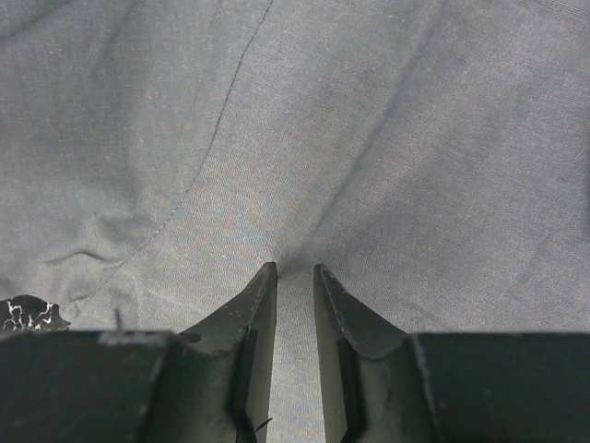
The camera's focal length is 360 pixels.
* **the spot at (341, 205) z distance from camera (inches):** 5.7
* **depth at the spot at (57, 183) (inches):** 6.5
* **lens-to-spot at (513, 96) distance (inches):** 4.9
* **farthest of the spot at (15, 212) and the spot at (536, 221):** spot at (15, 212)
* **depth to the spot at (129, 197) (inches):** 6.3
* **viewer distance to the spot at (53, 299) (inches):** 7.2
